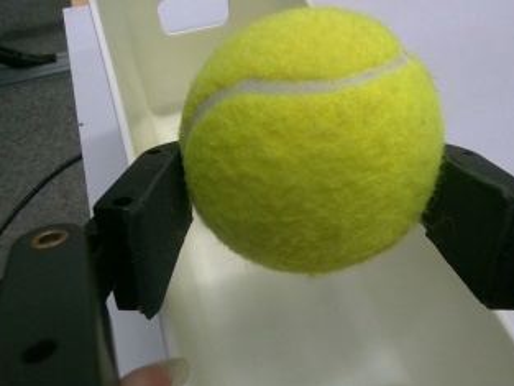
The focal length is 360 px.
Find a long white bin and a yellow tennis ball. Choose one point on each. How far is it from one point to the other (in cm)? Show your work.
Long white bin: at (362, 327), depth ≈ 18.5 cm
Yellow tennis ball: at (312, 140), depth ≈ 5.9 cm
Gap in the image plane ≈ 8.5 cm
Depth gap = 18.5 - 5.9 = 12.6 cm
Straight-line distance = sqrt(gap in the image plane^2 + depth gap^2) = sqrt(8.5^2 + 12.6^2) = 15.2 cm
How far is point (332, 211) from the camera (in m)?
0.063
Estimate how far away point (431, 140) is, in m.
0.069
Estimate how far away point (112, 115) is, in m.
0.254
